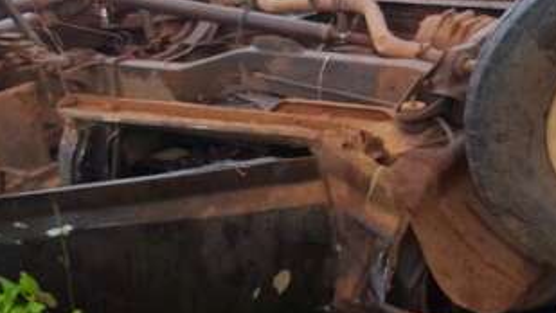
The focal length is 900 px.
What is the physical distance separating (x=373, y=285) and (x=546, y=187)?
19.6 inches

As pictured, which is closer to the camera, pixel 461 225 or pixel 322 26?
pixel 461 225

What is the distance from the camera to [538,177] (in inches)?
72.0

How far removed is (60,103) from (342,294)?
1.33 meters

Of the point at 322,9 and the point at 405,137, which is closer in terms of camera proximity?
the point at 405,137

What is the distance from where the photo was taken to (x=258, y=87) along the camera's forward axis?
301 centimetres

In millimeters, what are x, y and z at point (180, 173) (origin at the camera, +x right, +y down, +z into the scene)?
(-240, 42, 2209)

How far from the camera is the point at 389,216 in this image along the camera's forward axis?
6.68 feet

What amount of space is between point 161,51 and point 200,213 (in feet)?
6.60

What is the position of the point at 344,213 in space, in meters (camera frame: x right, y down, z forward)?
(0.16, 0.14, 2.16)

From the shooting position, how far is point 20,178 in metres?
3.14

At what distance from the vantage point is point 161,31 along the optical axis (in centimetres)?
423

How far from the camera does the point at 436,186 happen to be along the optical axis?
1985mm

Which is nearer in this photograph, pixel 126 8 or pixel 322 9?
pixel 322 9

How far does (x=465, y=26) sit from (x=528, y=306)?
1.18 meters

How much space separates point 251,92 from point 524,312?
1.25 meters

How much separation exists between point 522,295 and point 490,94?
50 cm

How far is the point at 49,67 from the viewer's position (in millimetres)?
3219

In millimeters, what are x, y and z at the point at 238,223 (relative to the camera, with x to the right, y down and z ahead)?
(-97, 165, 2186)

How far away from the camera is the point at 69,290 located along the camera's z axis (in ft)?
7.37

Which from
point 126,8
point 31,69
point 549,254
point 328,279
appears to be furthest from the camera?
point 126,8

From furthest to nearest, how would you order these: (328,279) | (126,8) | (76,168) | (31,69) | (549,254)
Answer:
(126,8)
(31,69)
(76,168)
(328,279)
(549,254)

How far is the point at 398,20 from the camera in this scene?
3.50 meters
